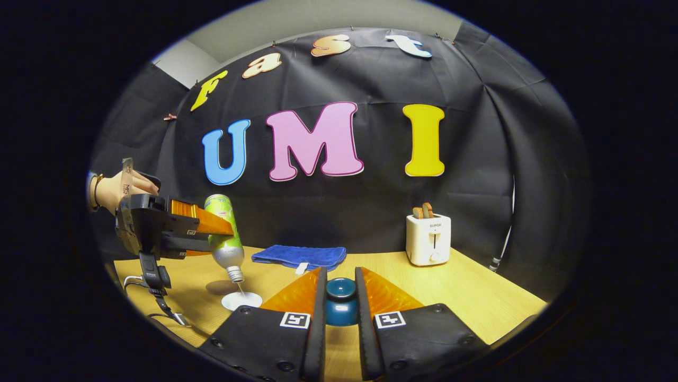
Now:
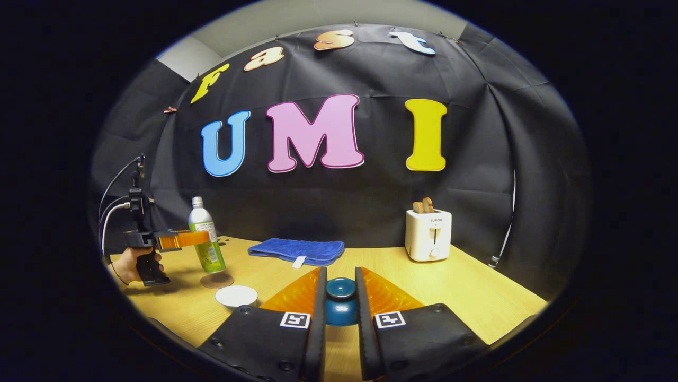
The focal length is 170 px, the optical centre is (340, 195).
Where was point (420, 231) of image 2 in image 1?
[420, 236]
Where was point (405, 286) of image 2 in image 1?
[405, 287]
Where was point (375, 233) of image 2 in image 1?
[377, 238]
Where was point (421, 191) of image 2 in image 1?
[420, 197]
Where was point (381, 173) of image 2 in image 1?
[381, 180]
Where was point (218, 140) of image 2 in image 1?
[219, 149]
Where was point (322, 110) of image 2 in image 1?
[321, 118]
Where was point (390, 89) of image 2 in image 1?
[387, 95]
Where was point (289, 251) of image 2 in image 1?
[292, 257]
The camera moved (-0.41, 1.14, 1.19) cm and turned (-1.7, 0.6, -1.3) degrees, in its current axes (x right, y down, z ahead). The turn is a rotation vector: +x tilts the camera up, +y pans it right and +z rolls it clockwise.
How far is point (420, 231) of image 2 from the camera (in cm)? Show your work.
In image 1: (420, 236)
Lens distortion: too large to triangulate
Depth: about 44.8 cm
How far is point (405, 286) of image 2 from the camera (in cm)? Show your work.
In image 1: (405, 287)
Lens distortion: too large to triangulate
Depth: about 33.7 cm
